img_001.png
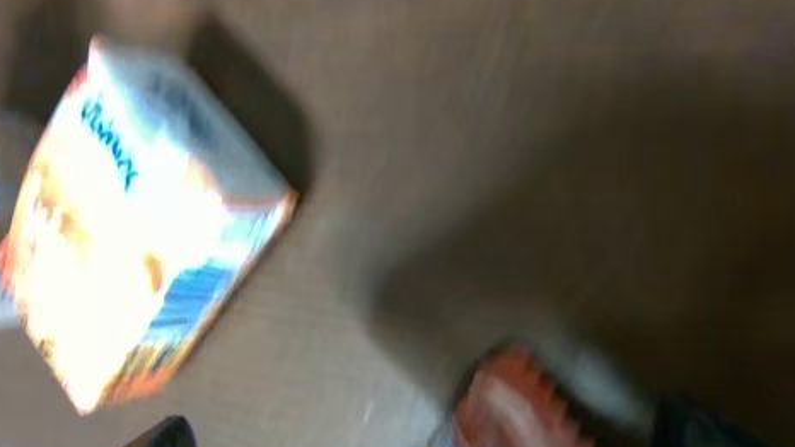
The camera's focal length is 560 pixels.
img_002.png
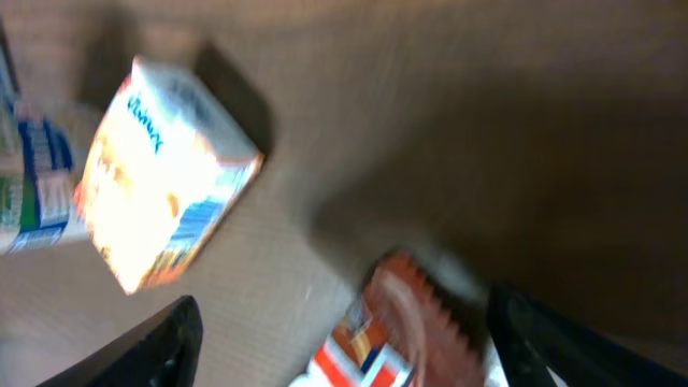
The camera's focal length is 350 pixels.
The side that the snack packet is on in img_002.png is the left.
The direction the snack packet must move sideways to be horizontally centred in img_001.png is right.
